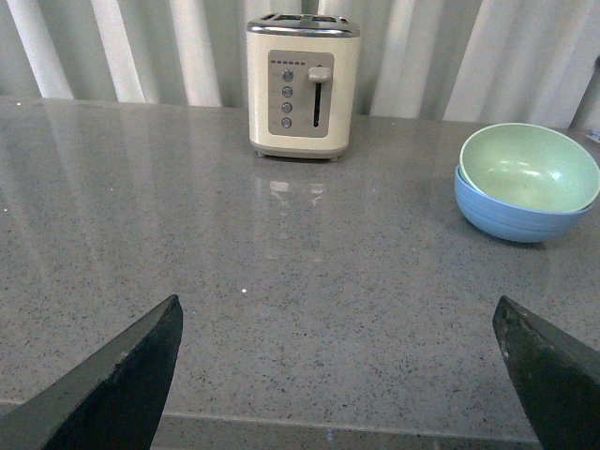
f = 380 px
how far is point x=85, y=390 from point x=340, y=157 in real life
Looks like 56.2 centimeters.
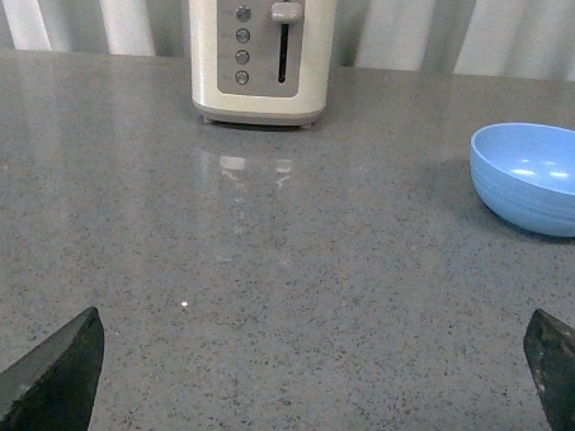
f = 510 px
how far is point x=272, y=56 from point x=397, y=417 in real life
Looks like 37.0 centimeters.
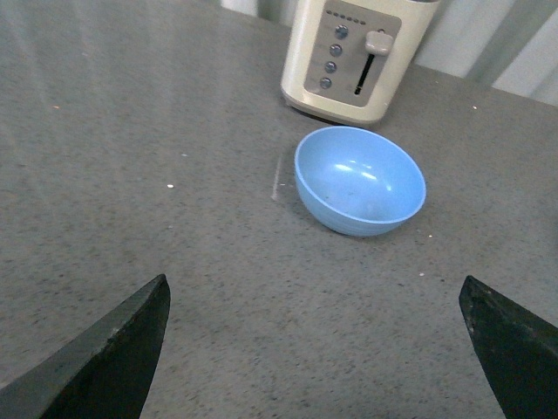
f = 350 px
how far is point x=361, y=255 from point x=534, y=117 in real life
Looks like 51.8 centimeters.
